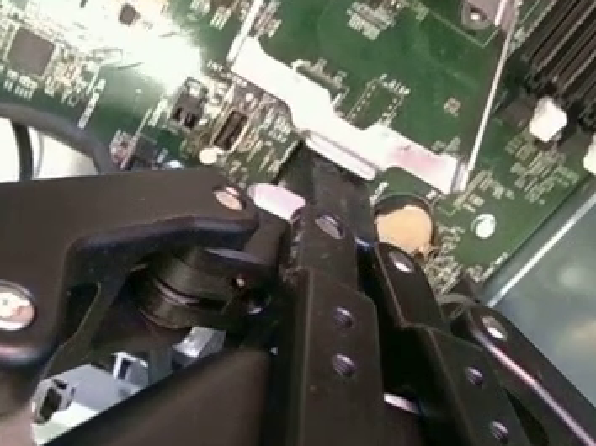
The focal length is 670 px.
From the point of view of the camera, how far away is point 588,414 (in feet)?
0.350

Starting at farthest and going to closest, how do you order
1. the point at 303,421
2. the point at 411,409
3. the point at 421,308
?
the point at 421,308
the point at 411,409
the point at 303,421

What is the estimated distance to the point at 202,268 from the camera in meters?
0.113

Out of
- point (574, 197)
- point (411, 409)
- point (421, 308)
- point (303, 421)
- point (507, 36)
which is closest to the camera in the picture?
point (303, 421)

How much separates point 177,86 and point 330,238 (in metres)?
0.090

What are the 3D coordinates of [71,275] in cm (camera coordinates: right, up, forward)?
(-2.8, -0.6, 8.2)

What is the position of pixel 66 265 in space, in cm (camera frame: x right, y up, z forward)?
(-2.8, -0.5, 7.9)

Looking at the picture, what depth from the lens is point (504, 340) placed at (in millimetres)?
116

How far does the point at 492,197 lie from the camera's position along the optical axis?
0.702 ft

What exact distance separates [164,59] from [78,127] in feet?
0.101

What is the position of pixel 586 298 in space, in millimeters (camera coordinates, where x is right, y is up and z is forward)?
(92, -24, 215)

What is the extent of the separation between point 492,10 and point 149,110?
3.92 inches

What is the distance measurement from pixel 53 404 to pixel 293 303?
79mm

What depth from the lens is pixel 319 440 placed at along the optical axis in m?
0.068

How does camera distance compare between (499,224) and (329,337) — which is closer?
(329,337)

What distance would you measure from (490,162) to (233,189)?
0.375 feet

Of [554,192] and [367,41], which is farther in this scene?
[554,192]

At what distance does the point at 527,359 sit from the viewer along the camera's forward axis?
0.113 metres

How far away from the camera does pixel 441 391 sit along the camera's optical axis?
0.294 feet

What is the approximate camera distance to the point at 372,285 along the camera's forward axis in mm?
121

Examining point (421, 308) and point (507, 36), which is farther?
point (507, 36)

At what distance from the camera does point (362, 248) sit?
0.430 ft

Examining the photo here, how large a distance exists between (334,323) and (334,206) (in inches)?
1.99
